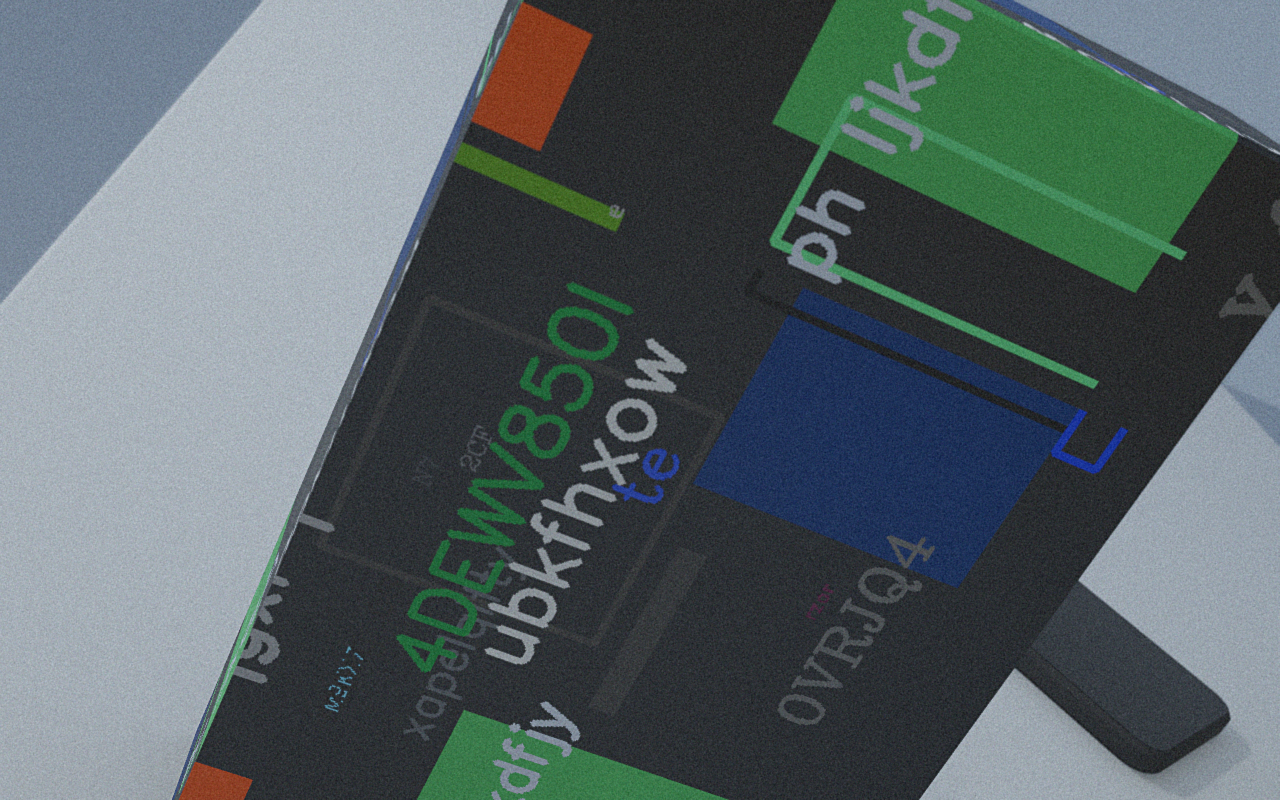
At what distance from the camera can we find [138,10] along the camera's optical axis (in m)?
3.449

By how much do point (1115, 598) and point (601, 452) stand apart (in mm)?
354

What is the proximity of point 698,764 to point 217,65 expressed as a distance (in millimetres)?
411

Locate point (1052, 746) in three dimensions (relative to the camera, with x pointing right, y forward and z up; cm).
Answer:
(11.0, 37.8, -9.3)

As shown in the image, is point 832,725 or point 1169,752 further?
point 1169,752

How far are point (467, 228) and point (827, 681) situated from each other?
0.083 m

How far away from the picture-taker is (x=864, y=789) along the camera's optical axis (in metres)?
0.209

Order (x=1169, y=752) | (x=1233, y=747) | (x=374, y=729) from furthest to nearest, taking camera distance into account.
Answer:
(x=1233, y=747), (x=1169, y=752), (x=374, y=729)

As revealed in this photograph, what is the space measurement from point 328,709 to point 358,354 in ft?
0.167

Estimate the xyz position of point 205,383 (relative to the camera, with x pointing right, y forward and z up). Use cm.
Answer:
(-10.5, 34.2, 0.4)

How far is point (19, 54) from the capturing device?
289.8 centimetres

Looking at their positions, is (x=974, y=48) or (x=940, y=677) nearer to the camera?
(x=974, y=48)

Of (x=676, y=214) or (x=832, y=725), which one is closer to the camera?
(x=676, y=214)

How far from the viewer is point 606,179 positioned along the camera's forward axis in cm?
16.5

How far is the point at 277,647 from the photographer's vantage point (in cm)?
19.3

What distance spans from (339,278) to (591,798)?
0.827 feet

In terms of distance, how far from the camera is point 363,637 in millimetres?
193

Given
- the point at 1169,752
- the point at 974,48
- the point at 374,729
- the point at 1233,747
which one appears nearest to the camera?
the point at 974,48

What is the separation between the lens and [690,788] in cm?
20.7

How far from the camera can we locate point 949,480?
7.29 inches

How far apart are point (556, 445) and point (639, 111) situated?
0.044 meters

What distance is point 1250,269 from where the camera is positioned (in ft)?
0.569

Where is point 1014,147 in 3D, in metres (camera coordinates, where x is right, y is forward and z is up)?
(0.044, 0.165, 0.029)
